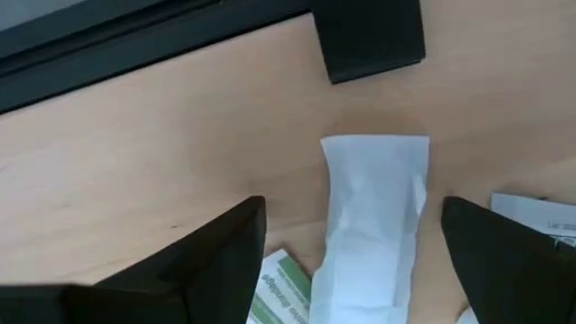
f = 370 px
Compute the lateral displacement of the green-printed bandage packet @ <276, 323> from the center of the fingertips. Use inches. Close to 1.1 inches left.
